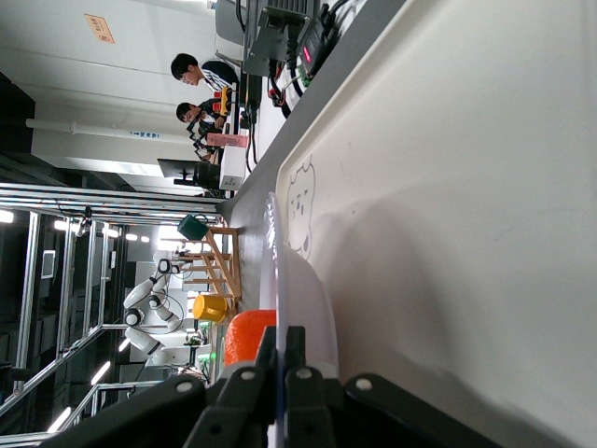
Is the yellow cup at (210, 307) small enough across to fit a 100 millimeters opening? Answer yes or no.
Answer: yes
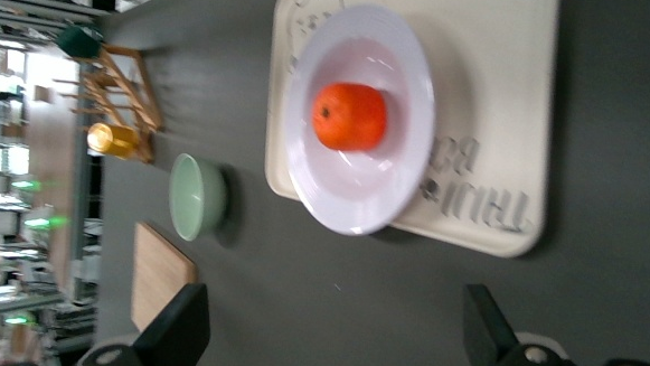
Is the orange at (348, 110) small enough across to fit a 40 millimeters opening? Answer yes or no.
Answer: no
